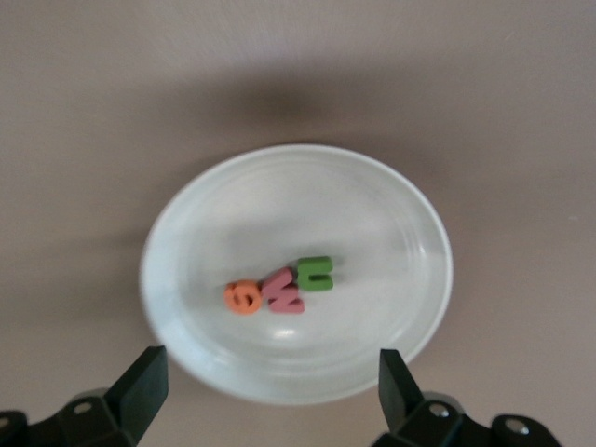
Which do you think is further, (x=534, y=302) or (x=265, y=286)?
(x=534, y=302)

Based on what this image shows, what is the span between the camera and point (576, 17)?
196mm

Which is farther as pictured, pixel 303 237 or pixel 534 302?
pixel 534 302

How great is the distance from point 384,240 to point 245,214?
94mm

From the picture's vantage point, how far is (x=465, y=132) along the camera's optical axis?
220 mm

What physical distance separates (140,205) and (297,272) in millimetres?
113

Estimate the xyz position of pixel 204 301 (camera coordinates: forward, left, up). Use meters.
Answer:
(0.257, 0.068, -0.054)

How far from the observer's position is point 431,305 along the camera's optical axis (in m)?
0.249

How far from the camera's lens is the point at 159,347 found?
5.70 inches

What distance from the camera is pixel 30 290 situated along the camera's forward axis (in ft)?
0.839

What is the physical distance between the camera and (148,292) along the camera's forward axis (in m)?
0.232

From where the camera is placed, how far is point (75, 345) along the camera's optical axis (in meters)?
0.279

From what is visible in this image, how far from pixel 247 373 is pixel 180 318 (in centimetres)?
7.1

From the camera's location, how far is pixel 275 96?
0.681ft

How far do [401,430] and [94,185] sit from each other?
219 mm

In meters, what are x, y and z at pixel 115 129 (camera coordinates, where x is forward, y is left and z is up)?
(0.212, 0.110, 0.056)

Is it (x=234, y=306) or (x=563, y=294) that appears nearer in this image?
(x=234, y=306)
